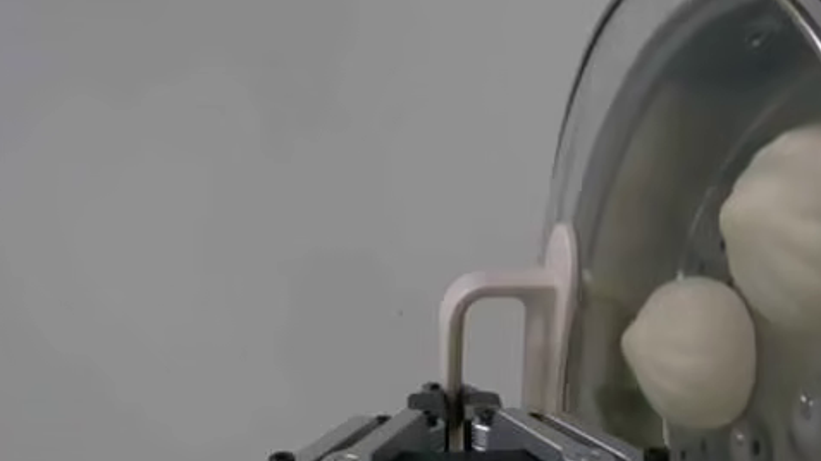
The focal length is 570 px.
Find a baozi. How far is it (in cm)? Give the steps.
Pixel: (689, 346)
Opposite edges: (662, 286), (729, 420)
Apparent size = sqrt((729 - 662)^2 + (420 - 286)^2) = 150 px
True size: about 7.2 cm
Distance = focal length * true size / apparent size = 570 * 7.2 / 150 = 27.4 cm
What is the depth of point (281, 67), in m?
0.512
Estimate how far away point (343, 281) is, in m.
0.551
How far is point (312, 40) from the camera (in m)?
0.507
